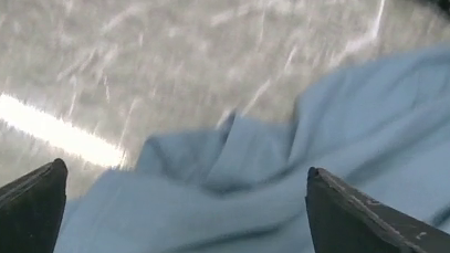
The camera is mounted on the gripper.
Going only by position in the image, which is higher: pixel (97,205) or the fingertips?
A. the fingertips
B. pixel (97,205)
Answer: A. the fingertips
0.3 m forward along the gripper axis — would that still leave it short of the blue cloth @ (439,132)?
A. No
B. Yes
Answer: A. No
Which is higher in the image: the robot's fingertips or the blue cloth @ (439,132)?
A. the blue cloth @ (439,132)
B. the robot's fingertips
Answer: A. the blue cloth @ (439,132)
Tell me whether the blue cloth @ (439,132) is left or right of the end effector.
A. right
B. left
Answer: A. right
